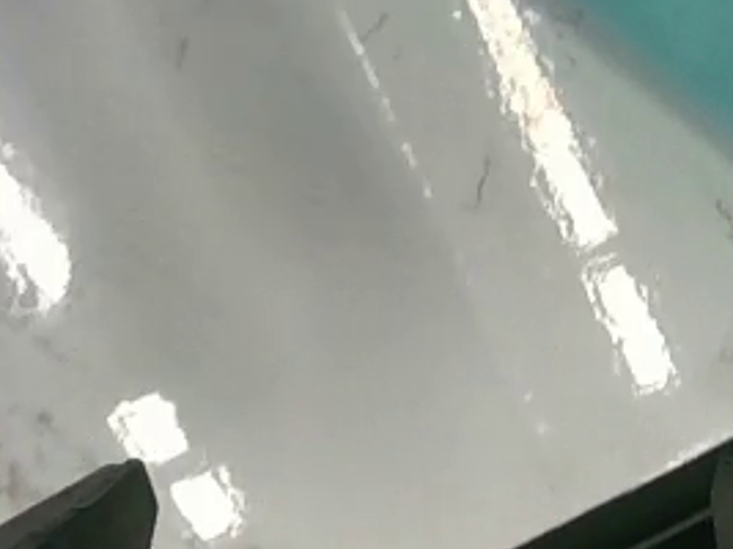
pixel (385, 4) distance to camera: 20.1 cm
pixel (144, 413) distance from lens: 21.6 cm
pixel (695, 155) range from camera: 21.6 cm
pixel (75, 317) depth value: 20.9 cm
